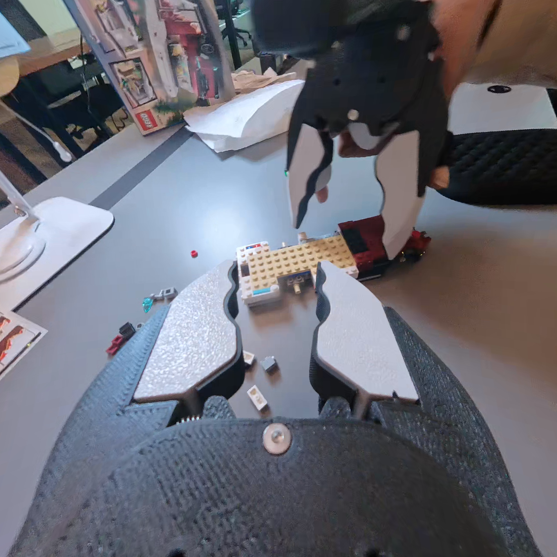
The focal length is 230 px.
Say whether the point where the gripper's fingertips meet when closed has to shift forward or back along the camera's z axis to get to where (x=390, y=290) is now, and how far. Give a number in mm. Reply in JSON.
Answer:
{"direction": "forward", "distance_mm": 72}

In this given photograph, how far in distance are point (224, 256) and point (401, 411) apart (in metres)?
0.235

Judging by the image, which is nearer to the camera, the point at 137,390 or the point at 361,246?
the point at 137,390

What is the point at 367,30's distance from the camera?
137mm

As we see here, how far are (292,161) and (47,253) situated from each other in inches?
12.96

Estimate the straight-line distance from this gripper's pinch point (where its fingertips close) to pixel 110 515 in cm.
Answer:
11.9

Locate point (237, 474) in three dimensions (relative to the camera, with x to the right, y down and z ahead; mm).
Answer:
(-8, 37, 44)

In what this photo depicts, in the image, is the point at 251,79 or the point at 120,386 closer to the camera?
the point at 120,386

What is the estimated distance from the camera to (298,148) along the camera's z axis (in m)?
0.198

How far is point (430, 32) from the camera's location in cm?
12.3

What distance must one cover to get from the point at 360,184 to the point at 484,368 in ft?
0.782

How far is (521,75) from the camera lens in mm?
193

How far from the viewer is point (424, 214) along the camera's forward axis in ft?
0.868

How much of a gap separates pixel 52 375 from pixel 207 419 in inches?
9.72

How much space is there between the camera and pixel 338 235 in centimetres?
23.7

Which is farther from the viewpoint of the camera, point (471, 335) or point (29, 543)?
point (471, 335)

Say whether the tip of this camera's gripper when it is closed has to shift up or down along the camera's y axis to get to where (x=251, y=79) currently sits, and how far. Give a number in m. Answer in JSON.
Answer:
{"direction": "up", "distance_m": 0.468}

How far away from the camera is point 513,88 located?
403 mm

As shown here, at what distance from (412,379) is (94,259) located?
0.350 m

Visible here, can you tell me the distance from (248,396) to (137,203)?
12.63 inches

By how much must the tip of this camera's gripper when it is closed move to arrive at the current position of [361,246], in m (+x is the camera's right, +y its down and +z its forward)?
(0.078, -0.021, 0.074)

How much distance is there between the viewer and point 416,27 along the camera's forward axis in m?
0.124

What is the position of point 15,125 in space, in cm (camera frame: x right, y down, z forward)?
(-211.2, -122.7, 187.7)

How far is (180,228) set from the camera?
0.994 feet

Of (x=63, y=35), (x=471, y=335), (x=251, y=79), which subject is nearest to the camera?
(x=471, y=335)

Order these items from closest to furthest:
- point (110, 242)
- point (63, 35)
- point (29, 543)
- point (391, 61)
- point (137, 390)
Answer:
1. point (29, 543)
2. point (137, 390)
3. point (391, 61)
4. point (110, 242)
5. point (63, 35)

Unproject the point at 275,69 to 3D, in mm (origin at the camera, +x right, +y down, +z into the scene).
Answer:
(-10, -609, 680)
